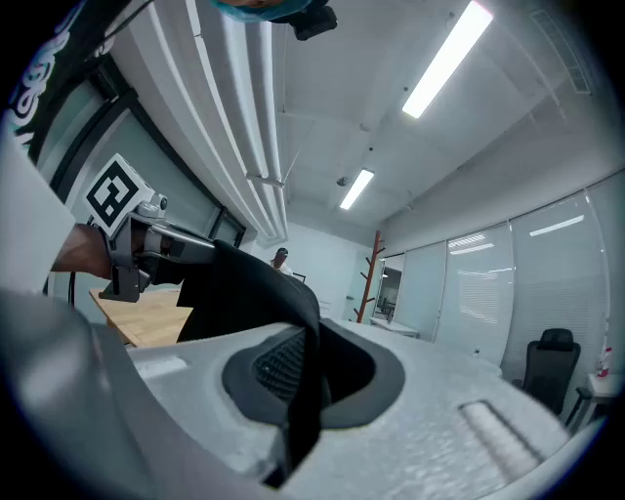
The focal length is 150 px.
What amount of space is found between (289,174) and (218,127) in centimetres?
233.3

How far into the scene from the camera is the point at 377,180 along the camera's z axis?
272.2 cm

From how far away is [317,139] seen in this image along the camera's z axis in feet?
6.991

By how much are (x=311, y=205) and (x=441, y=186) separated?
125.60 inches

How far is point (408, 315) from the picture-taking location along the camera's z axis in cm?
247.3

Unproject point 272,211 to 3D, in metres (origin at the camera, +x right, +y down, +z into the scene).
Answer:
(-0.636, -0.577, 2.220)

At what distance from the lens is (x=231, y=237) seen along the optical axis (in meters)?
2.536

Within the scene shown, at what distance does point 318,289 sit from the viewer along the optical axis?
3.751m

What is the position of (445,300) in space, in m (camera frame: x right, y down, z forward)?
(2.056, 0.809, 1.789)

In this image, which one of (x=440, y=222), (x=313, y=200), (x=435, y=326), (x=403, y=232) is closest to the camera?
(x=435, y=326)

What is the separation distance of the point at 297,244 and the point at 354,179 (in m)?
2.105

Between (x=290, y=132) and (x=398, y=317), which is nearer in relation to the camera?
(x=290, y=132)

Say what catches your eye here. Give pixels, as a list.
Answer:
- cloth (256, 291)

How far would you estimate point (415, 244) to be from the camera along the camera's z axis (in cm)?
283.6

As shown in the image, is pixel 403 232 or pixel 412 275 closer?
pixel 412 275

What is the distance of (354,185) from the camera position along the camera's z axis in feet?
7.401

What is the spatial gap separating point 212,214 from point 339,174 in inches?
93.62

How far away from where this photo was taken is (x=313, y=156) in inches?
99.84
